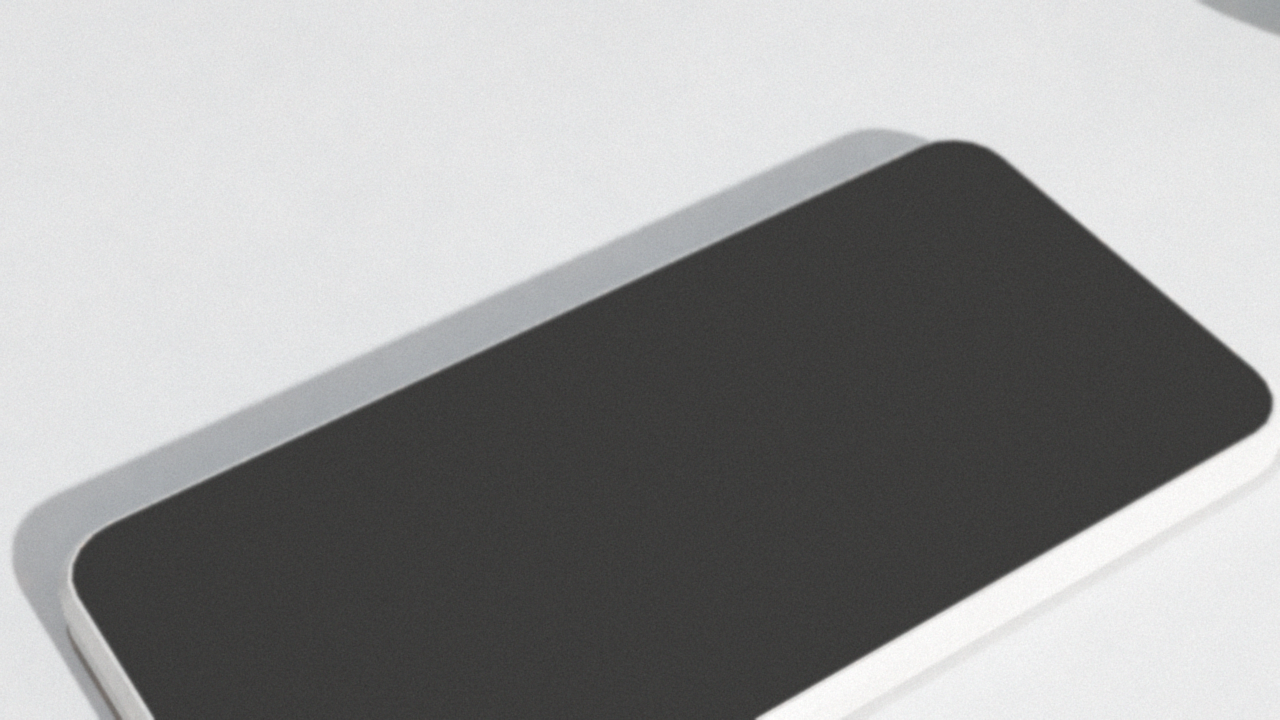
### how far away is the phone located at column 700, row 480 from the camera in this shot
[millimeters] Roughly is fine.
approx. 286 mm

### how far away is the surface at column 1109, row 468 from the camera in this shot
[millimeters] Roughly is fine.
approx. 288 mm

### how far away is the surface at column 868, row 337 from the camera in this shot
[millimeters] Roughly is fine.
approx. 304 mm

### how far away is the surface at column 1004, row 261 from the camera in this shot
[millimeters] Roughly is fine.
approx. 314 mm

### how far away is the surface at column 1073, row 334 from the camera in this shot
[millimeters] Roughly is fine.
approx. 304 mm

